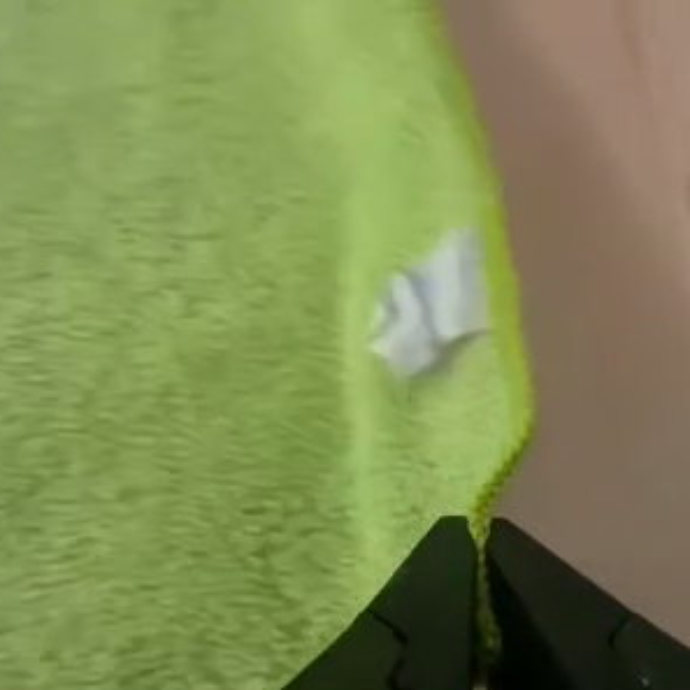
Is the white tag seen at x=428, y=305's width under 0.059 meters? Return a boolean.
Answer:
True
